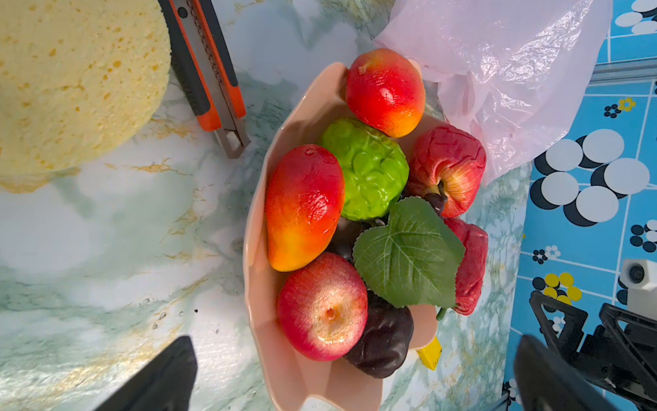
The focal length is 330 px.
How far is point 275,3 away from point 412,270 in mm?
204

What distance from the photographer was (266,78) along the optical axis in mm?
235

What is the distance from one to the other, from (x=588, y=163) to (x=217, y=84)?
864 millimetres

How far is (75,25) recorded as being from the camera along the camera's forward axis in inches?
5.24

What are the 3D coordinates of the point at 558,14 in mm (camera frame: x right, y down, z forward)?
(192, -148, 243)

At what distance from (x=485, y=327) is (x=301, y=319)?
0.548 m

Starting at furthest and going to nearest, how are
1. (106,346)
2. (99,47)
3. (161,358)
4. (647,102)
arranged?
1. (647,102)
2. (106,346)
3. (99,47)
4. (161,358)

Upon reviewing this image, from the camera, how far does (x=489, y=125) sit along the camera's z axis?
35.1 cm

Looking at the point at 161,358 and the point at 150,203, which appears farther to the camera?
the point at 150,203

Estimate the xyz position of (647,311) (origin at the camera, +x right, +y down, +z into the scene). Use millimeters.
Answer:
(355, 111, 353)

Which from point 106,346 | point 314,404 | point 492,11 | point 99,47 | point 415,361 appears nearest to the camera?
point 99,47

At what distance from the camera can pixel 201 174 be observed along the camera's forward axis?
0.215m

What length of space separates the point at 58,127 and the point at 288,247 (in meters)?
0.114

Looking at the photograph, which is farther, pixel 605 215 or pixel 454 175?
pixel 605 215

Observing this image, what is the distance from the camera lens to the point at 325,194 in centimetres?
18.0

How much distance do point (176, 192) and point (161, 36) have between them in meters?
0.085

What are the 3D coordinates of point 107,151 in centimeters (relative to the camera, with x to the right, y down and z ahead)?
(-9.5, -2.3, 14.9)

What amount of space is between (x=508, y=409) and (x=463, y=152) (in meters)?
0.777

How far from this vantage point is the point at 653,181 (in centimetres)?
64.0

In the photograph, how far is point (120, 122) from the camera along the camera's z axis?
15.0 cm

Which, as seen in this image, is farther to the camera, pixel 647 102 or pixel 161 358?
pixel 647 102

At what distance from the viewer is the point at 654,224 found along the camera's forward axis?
2.082ft

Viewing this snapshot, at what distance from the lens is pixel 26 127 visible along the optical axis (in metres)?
0.130
